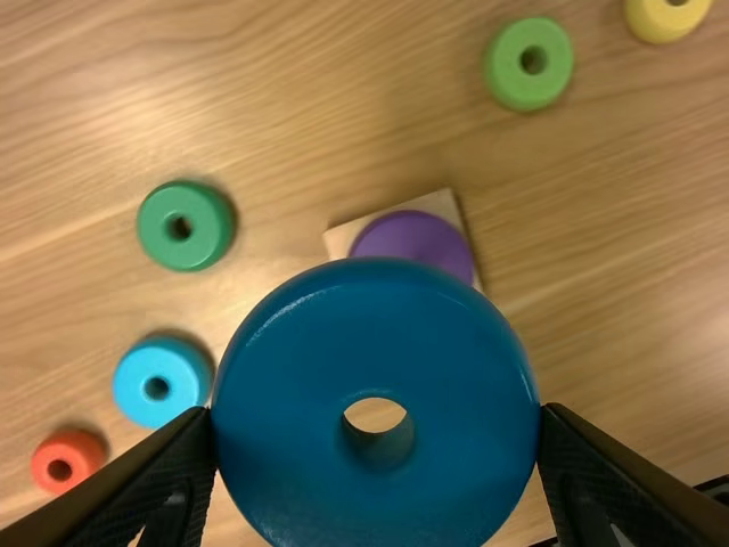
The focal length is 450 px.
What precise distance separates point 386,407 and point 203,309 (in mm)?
145

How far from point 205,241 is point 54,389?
0.160m

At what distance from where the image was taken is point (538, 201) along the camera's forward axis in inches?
11.75

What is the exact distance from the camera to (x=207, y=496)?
7.8cm

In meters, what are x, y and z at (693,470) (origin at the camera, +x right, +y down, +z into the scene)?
(0.246, 0.151, 0.335)

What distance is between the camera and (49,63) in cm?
27.4

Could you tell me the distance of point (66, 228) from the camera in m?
0.292

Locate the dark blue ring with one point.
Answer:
(375,342)

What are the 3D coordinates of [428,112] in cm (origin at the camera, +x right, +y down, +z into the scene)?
(3.9, -10.2, 28.7)

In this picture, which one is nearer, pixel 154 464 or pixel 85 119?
pixel 154 464

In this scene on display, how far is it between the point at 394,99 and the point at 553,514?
260 millimetres

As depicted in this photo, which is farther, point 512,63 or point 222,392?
point 512,63

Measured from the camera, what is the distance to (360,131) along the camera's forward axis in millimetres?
287

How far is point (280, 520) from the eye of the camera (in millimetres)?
87

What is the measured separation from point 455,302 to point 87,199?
29.3 cm

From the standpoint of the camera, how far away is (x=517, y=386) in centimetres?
8.3

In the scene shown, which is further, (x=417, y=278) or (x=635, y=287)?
(x=635, y=287)

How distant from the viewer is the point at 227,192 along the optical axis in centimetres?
29.1
